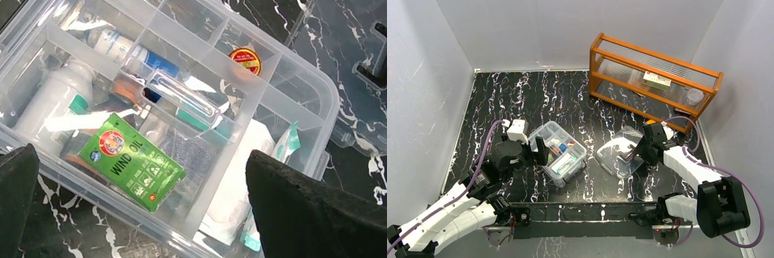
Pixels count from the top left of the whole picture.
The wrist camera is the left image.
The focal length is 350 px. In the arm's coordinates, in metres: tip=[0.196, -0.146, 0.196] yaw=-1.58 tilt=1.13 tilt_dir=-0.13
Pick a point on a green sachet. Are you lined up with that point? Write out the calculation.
Green sachet: at (132, 160)
Spot straight below the gripper: (115, 169)
Gap right in the image ≈ 0.010 m
Gap up in the image ≈ 0.006 m
Image right, in the arm's axes = (cos(yaw), sin(yaw)) = (cos(-1.58), sin(-1.58)) = (-0.009, -1.000)
Image up, in the arm's axes = (-sin(yaw), cos(yaw)) = (1.000, -0.009)
Move = gap right × image right + gap up × image up = 0.010 × (-0.009, -1.000) + 0.006 × (1.000, -0.009) = (0.006, -0.010) m
Goal = tip + move = (0.196, -0.146) + (0.006, -0.010) = (0.202, -0.156) m
Length of the move = √(0.006² + (-0.010)²) = 0.012 m
Lined up (within 0.02 m)? 0.012 < 0.02, so yes
